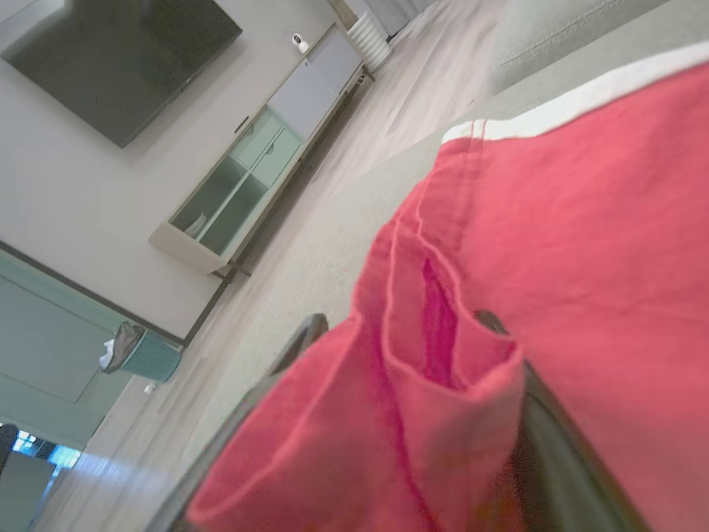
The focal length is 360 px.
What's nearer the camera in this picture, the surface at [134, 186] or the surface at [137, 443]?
the surface at [137, 443]
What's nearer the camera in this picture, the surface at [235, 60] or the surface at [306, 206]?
the surface at [306, 206]
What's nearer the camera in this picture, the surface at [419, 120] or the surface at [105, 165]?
the surface at [419, 120]
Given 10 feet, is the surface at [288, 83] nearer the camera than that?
yes
